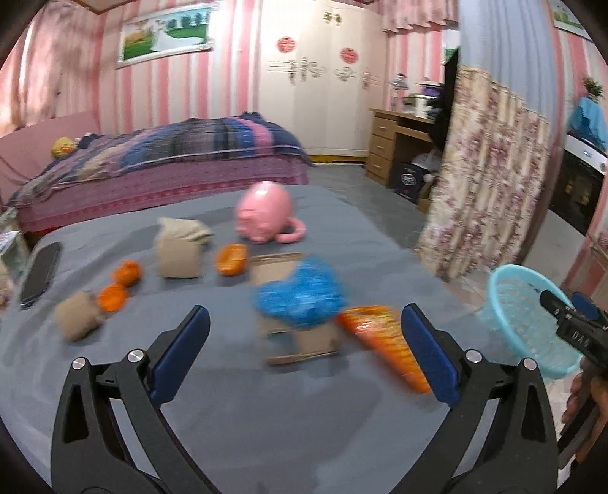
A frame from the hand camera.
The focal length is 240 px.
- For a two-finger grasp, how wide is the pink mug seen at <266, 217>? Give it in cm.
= 9.0
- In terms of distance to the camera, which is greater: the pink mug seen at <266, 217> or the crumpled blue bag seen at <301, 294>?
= pink mug
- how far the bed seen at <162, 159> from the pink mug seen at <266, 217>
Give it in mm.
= 986
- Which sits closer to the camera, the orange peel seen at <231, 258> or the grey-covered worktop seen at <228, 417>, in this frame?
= grey-covered worktop
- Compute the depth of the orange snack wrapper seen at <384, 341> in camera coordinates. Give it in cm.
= 18.4
